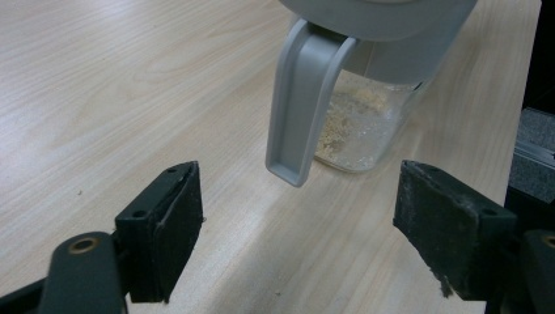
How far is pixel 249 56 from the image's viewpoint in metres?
0.248

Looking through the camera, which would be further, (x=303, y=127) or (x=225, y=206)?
(x=225, y=206)

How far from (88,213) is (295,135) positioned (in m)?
0.116

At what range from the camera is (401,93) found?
0.129 metres

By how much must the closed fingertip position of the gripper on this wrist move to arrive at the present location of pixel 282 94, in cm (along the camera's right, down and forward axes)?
(-0.8, -3.2, -0.1)

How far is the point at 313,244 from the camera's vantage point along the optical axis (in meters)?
0.146

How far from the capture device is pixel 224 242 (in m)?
0.144

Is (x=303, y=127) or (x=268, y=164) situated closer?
(x=303, y=127)

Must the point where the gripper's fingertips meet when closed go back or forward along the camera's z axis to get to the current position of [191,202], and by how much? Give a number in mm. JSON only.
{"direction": "back", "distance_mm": 24}

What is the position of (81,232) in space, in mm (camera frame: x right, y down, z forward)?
(-98, 38, 141)

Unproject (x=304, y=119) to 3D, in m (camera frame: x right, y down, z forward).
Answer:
(0.011, -0.015, 0.115)

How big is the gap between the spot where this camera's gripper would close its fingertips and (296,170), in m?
0.020

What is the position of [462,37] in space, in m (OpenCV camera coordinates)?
(0.196, -0.127, 0.299)

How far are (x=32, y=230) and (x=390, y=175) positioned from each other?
19.8 cm

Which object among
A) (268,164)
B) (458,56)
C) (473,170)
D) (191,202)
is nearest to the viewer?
(191,202)

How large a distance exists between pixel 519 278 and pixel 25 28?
0.364m

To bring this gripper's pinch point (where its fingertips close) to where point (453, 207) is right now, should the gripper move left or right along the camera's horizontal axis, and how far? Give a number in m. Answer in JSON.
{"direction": "right", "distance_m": 0.035}

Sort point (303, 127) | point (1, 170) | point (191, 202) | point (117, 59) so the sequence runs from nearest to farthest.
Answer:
point (191, 202) → point (303, 127) → point (1, 170) → point (117, 59)

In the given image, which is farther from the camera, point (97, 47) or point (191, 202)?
point (97, 47)

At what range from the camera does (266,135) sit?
0.191 meters

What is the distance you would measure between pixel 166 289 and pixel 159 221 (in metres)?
0.018

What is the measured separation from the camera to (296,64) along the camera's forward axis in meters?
0.104

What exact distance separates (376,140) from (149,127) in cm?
14.3

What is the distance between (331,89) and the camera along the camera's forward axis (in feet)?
0.334

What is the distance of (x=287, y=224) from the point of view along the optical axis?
0.152 meters

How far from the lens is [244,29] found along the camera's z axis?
10.86 inches

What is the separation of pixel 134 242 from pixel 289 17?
29.0 cm
